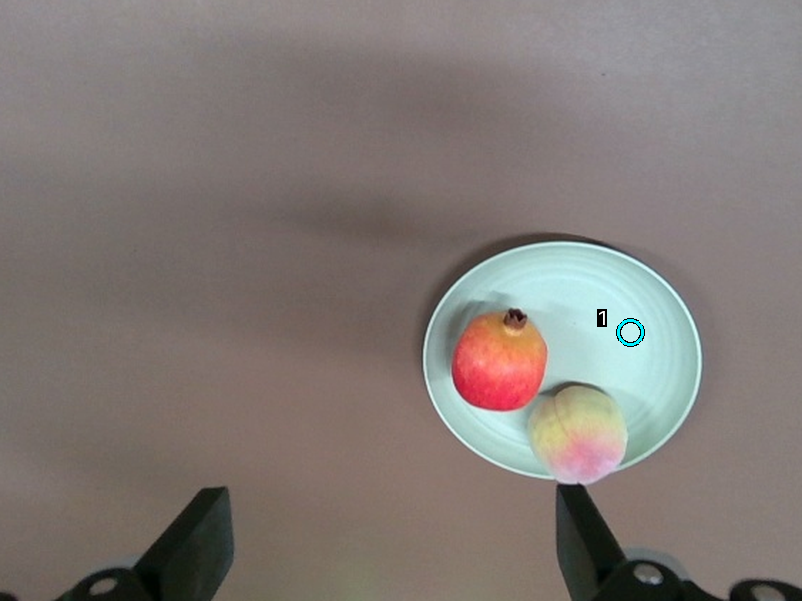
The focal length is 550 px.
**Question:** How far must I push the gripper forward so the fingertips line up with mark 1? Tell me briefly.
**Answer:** Mark 1 is 28.9 centimetres ahead.

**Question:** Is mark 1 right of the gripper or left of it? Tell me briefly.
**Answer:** I'd say right.

